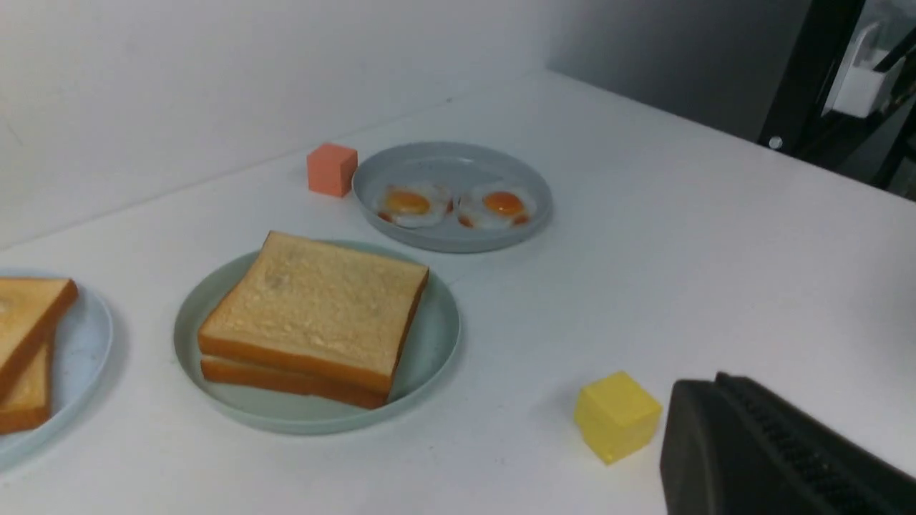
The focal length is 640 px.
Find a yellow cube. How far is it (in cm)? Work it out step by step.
Pixel: (616, 417)
Edges: (599, 379), (636, 450)
Size in the image = sqrt((636 - 599)^2 + (450 - 379)^2) = 80 px
Real size: about 4.6 cm
Distance from the camera = focal length * real size / size in the image = 640 * 4.6 / 80 = 36.8 cm
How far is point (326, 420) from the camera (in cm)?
36.7
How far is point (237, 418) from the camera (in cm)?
37.7
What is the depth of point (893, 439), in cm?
41.6
